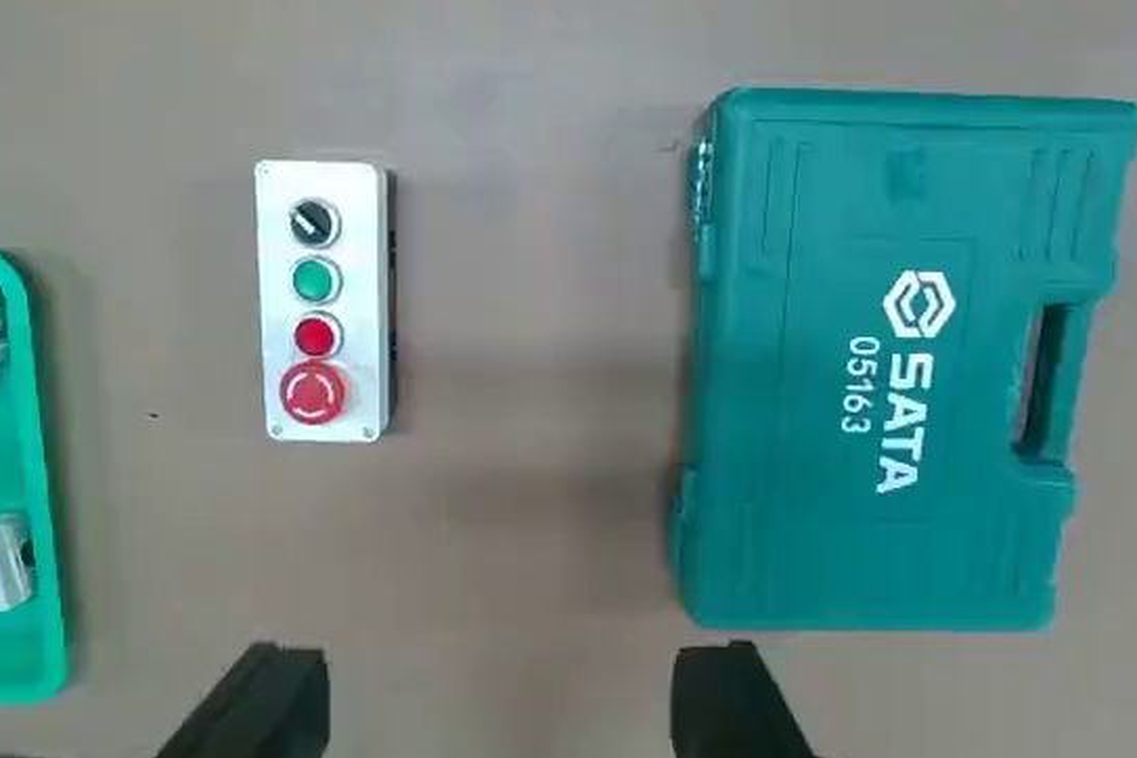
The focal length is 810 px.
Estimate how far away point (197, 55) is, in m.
0.514
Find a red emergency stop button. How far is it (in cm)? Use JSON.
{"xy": [310, 384], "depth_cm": 48.6}
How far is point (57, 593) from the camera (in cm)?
57.9
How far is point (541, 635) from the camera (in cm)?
61.6
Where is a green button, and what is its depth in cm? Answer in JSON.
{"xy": [315, 281], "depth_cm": 47.7}
